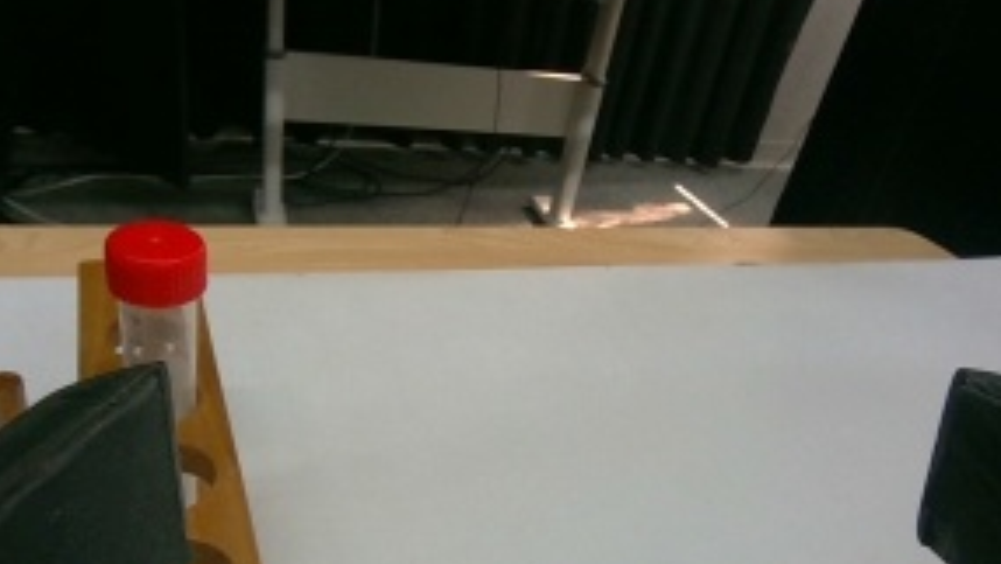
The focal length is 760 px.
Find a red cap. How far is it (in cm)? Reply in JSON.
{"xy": [152, 250], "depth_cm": 16.1}
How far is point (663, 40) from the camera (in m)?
2.297
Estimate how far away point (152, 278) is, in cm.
16.1
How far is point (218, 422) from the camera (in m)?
0.191
